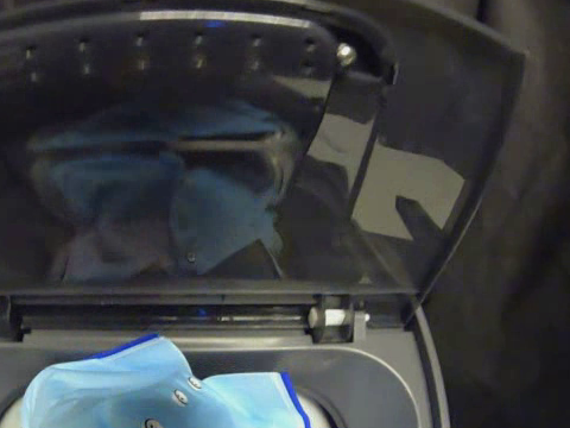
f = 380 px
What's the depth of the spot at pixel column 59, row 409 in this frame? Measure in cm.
It's 12 cm away.
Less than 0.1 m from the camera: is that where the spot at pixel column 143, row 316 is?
No.
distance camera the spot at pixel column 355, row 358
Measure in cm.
The camera is 24 cm from the spot at pixel column 355, row 358.
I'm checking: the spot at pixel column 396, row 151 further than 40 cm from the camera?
No.
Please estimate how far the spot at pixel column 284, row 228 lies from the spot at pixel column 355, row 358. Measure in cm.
About 11 cm.
